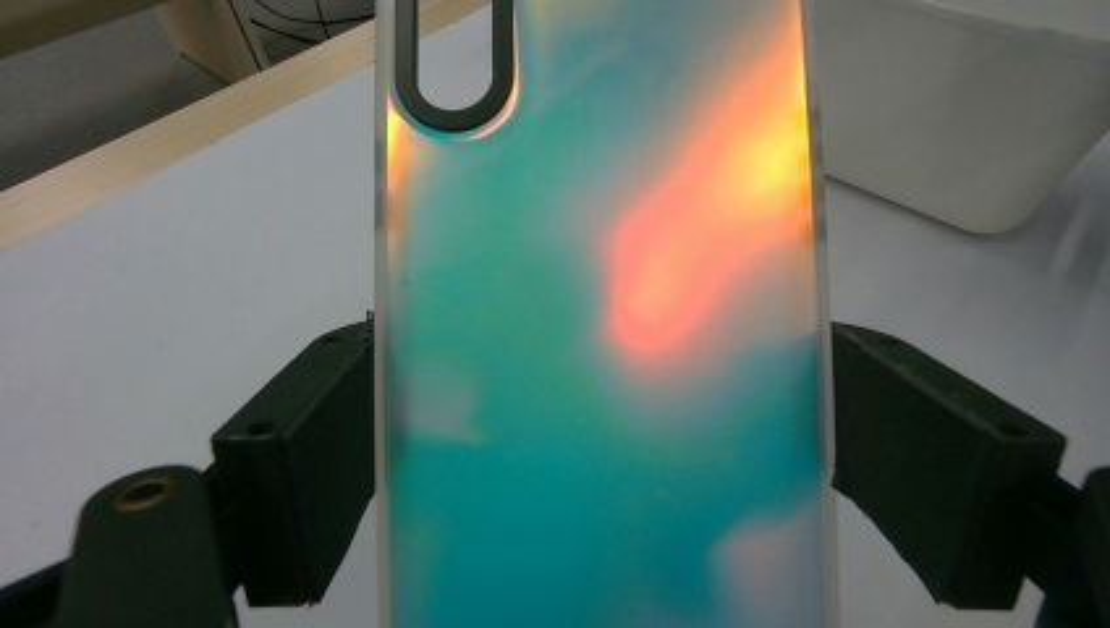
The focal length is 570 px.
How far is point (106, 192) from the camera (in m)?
0.34
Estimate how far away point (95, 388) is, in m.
0.23
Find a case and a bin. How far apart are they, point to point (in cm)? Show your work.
Case: at (603, 325), depth ≈ 8.2 cm
Bin: at (956, 119), depth ≈ 23.5 cm
Difference across the image ≈ 18.1 cm
Depth difference = 23.5 - 8.2 = 15.3 cm
Distance = √(difference across the image² + depth difference²) = √(18.1² + 15.3²) = 23.7 cm
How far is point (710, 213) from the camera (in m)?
0.08
